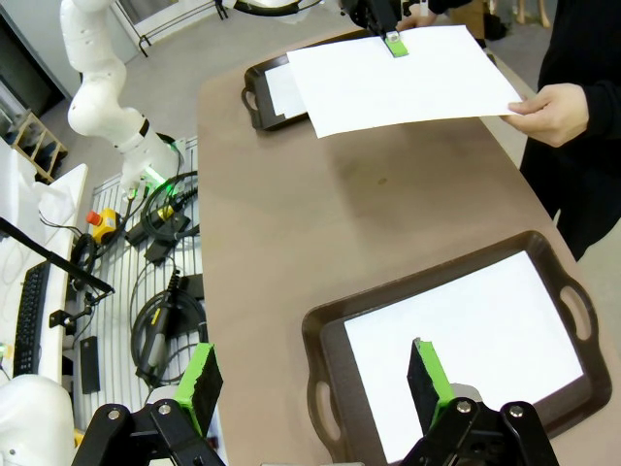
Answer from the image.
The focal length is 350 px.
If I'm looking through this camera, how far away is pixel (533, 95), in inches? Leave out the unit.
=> 68
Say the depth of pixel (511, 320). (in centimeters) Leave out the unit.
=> 43
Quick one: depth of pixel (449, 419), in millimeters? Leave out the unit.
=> 83
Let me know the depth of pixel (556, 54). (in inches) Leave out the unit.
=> 19
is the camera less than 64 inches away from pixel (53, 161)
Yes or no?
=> no
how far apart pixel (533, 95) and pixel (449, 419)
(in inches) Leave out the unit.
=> 92
